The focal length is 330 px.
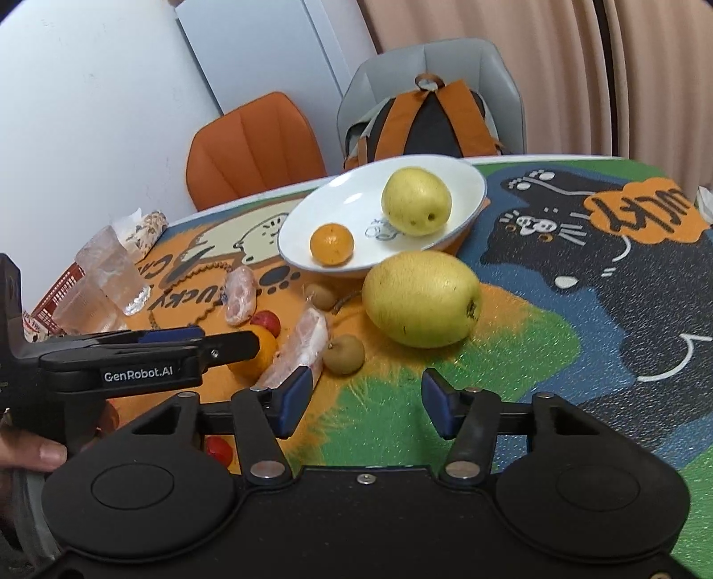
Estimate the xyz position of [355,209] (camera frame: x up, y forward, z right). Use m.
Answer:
(0.097, 0.379, -0.012)

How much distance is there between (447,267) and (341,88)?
1011mm

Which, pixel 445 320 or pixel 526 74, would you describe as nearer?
pixel 445 320

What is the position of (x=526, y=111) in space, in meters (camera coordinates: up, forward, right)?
(0.803, 1.180, 0.706)

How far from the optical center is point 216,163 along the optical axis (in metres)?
1.028

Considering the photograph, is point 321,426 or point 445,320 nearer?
point 445,320

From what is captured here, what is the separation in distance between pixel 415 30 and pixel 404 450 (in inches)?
60.17

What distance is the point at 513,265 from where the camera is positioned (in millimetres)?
251

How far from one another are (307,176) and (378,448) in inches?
39.71

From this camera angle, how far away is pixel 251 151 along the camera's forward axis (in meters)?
1.046

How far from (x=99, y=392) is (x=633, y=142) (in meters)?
1.794

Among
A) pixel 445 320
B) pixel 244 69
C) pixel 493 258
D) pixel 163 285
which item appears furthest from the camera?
pixel 244 69

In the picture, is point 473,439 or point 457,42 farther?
point 457,42

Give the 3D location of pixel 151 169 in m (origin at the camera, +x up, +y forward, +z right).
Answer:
(0.408, 0.870, -0.705)

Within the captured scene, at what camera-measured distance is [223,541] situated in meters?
0.037

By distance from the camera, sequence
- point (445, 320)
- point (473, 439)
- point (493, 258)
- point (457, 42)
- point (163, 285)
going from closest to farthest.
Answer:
point (473, 439)
point (445, 320)
point (493, 258)
point (163, 285)
point (457, 42)

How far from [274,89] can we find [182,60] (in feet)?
1.406

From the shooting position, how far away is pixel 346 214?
0.377 m

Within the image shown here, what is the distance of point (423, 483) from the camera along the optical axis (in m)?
0.054

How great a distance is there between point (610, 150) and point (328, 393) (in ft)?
5.271

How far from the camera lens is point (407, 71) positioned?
71.6 centimetres

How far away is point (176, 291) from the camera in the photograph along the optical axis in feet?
1.369

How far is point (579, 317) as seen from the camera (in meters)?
0.195
